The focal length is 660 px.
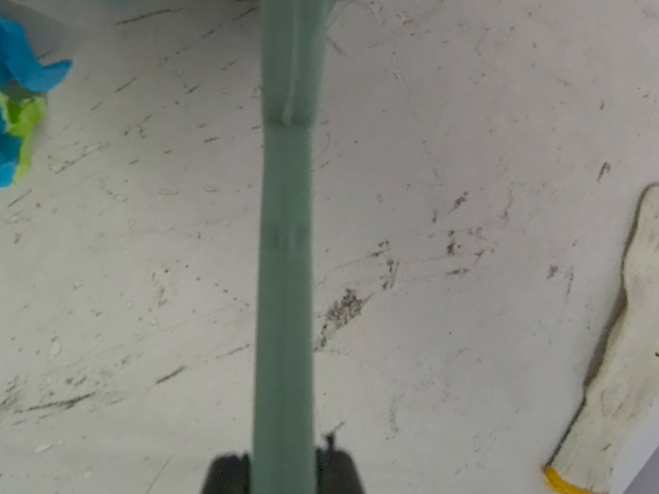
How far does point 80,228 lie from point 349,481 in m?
0.129

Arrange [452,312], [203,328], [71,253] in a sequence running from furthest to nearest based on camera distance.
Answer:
[452,312] > [203,328] > [71,253]

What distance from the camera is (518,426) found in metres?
0.404

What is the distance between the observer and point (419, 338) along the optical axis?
1.031ft

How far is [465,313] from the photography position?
0.329m

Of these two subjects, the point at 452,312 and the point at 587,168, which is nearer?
the point at 452,312

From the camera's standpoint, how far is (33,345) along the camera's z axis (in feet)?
0.650

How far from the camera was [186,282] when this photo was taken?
222 mm

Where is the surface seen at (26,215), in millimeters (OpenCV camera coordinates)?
(-85, -8, 180)

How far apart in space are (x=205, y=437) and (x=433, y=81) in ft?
0.500

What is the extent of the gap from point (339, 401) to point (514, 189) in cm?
11.9

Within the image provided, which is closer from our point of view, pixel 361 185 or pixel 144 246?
pixel 144 246

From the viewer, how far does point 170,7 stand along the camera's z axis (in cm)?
17.8

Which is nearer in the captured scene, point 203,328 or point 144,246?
point 144,246

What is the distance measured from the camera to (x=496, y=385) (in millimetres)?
372

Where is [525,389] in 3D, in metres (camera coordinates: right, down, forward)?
(0.105, 0.069, 0.392)

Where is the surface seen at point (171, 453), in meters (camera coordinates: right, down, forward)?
(-0.058, 0.067, 0.250)

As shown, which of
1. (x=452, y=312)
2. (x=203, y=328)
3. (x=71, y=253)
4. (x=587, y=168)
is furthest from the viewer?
(x=587, y=168)

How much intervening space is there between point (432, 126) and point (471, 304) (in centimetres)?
9.8

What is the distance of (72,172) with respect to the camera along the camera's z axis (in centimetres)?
18.2

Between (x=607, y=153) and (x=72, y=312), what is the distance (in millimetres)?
275

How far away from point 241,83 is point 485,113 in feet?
0.399

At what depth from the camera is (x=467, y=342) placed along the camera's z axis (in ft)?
1.116
